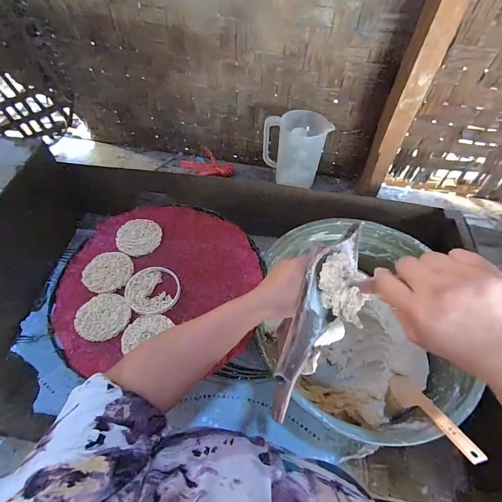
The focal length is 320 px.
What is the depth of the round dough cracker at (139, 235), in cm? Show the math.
Endpoints: (115, 237), (162, 237)
Real span ~ 8.7 cm
Apparent span = 162 - 115 = 47 px
Distance = focal length * real span / apparent span = 320 * 8.7 / 47 = 59.2 cm
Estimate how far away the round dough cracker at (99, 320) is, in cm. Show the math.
Endpoints: (75, 316), (131, 316)
Real span ~ 8.8 cm
Apparent span = 131 - 75 = 56 px
Distance = focal length * real span / apparent span = 320 * 8.8 / 56 = 50.3 cm
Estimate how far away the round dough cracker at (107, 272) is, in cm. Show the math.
Endpoints: (82, 271), (134, 271)
Real span ~ 9.0 cm
Apparent span = 134 - 82 = 52 px
Distance = focal length * real span / apparent span = 320 * 9.0 / 52 = 55.4 cm
